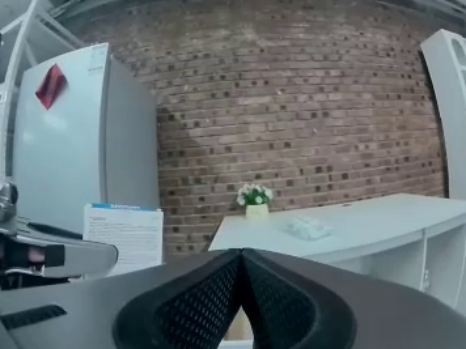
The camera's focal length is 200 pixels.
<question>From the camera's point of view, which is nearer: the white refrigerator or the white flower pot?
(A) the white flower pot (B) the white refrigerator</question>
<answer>(B)</answer>
